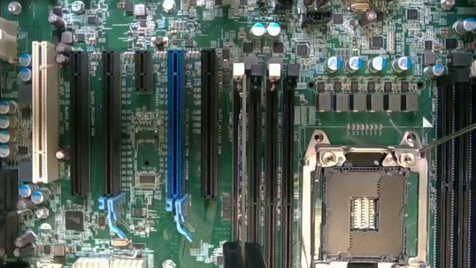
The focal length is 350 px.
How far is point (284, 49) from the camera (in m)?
0.22
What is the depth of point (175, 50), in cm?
21.1
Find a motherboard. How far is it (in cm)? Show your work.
Pixel: (188, 119)
Edges: (2, 142), (456, 126)
Apparent size = √((456 - 2)² + (142 - 126)²) = 454 px
Real size ≈ 28.2 cm
Distance = focal length × real size / apparent size = 350 × 28.2 / 454 = 21.7 cm
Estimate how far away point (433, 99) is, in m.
0.21
